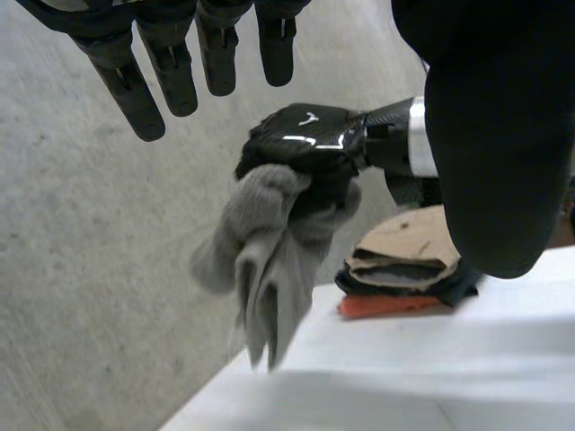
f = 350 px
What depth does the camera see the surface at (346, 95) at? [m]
1.529 metres.
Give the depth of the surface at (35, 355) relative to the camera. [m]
0.549 metres.
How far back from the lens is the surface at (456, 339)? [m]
0.524 metres.
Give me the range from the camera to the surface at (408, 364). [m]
0.518 metres.
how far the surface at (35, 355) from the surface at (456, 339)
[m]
0.651 metres.
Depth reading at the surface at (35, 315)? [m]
0.561 metres.
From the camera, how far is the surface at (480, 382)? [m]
0.429 metres.
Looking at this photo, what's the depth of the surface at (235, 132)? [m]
0.992 metres.
